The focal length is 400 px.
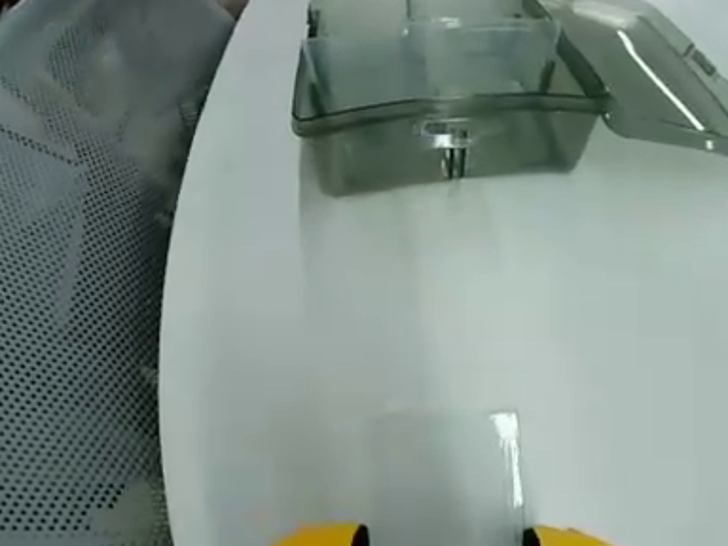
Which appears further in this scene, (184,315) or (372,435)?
(184,315)

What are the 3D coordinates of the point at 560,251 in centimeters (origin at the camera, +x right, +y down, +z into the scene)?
(7.4, -1.1, 14.2)

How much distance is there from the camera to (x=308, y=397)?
0.435 feet

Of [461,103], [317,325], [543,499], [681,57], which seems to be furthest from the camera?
[681,57]

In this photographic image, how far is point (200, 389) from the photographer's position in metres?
0.142

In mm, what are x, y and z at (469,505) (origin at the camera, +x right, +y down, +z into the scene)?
(31, 72, 106)

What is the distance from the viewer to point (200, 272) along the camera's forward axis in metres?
0.167

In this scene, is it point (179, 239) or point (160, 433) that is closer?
point (160, 433)

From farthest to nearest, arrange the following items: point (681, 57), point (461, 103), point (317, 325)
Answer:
point (681, 57)
point (317, 325)
point (461, 103)

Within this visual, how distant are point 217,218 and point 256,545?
13.7cm

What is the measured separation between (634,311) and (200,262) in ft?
0.590

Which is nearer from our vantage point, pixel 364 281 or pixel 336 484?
pixel 336 484

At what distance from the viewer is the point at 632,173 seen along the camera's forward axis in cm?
15.5

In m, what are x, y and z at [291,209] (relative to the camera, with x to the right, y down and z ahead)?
(-0.032, -0.028, 0.172)

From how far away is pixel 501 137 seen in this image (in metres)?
0.139

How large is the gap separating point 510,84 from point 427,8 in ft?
0.367

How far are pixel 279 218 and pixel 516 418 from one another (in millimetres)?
123

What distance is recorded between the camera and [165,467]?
0.428ft

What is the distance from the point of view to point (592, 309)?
128 millimetres

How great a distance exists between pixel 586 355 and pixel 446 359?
0.050 meters

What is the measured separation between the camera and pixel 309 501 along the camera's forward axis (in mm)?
116

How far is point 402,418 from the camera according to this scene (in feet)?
0.405

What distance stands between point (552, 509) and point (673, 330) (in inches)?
3.28
